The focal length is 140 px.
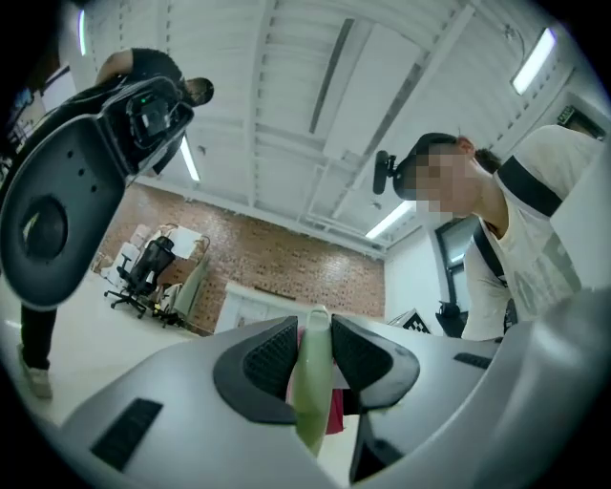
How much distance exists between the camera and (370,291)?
3.003m

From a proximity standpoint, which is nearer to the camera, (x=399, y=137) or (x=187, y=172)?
(x=399, y=137)

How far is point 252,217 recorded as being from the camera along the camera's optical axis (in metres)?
3.037

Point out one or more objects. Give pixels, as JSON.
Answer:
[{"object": "toilet brush", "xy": [311, 393]}]

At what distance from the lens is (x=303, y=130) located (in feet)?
5.775

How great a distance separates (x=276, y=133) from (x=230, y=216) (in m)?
1.948

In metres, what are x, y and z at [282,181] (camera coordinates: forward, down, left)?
(2.649, -1.209, 0.569)

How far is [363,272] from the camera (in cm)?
317.5

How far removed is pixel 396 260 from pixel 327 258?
161.8 cm

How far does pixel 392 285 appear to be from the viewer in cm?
293.2

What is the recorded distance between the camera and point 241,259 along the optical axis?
255.3 cm

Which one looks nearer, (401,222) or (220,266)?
(220,266)

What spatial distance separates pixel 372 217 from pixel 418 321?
3096 mm

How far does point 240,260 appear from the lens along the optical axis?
2541 mm

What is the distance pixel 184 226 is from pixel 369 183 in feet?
12.334

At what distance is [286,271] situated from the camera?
8.876 ft

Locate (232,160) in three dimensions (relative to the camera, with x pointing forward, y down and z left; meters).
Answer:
(2.328, -1.586, 1.505)

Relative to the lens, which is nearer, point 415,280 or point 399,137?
point 399,137
